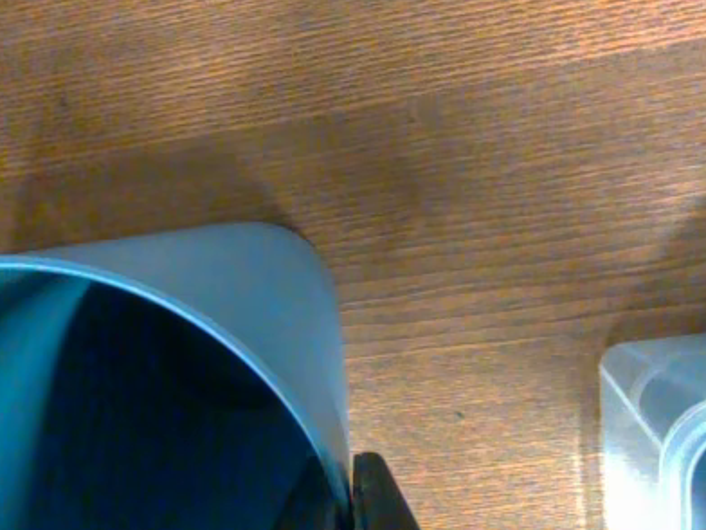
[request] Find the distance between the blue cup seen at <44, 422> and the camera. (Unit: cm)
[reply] 13.8 cm
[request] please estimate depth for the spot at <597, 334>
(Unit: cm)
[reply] 23.7 cm
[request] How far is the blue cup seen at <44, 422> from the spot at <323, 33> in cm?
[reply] 17.3 cm
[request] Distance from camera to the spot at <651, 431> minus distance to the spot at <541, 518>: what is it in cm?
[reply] -8.8 cm
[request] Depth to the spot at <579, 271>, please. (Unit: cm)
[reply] 23.5 cm
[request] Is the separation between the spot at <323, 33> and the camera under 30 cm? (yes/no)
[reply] Yes
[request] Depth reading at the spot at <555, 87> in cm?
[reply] 22.8 cm
